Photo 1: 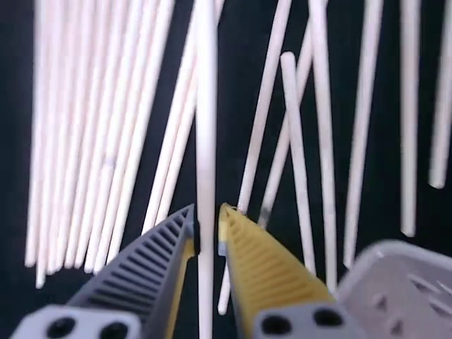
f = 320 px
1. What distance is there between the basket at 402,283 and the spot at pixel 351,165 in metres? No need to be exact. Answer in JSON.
{"result_m": 0.06}
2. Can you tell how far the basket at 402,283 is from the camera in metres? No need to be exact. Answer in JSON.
{"result_m": 0.16}
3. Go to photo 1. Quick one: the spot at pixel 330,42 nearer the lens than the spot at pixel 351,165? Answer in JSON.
{"result": true}
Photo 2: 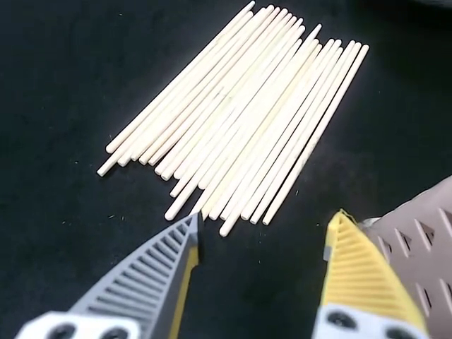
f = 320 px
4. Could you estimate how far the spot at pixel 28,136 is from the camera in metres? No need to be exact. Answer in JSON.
{"result_m": 0.21}
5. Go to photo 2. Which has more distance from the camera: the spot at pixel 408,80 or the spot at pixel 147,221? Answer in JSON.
{"result": "spot at pixel 408,80"}
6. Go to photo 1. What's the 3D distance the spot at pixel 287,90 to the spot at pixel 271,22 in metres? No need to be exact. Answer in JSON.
{"result_m": 0.03}
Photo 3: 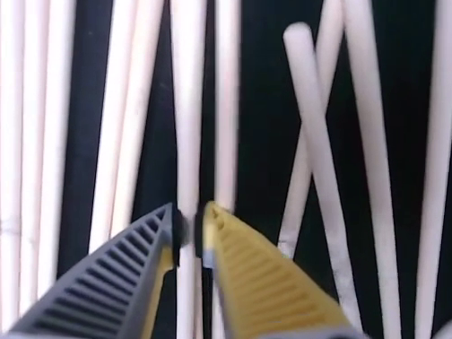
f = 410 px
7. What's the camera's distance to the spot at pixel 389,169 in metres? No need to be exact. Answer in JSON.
{"result_m": 0.12}
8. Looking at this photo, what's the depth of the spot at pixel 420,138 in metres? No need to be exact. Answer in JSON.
{"result_m": 0.12}
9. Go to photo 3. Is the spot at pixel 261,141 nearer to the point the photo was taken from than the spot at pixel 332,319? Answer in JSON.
{"result": false}
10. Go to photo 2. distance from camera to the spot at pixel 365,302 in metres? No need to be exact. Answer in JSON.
{"result_m": 0.09}
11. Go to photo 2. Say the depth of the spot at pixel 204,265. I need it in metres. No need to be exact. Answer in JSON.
{"result_m": 0.19}
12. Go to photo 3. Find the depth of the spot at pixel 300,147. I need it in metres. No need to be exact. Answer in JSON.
{"result_m": 0.12}
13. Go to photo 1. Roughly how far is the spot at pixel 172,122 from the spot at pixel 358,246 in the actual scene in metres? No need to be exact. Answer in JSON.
{"result_m": 0.13}
